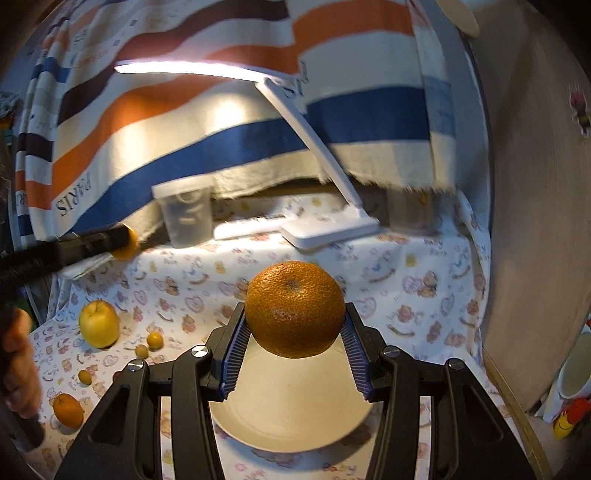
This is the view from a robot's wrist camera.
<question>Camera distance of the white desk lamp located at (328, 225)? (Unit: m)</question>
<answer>0.290 metres</answer>
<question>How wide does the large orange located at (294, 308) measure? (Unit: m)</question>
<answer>0.046 metres</answer>
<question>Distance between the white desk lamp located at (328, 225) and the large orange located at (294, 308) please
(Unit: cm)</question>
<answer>21.0 centimetres</answer>
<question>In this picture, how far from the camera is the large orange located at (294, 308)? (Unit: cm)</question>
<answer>9.1 centimetres</answer>
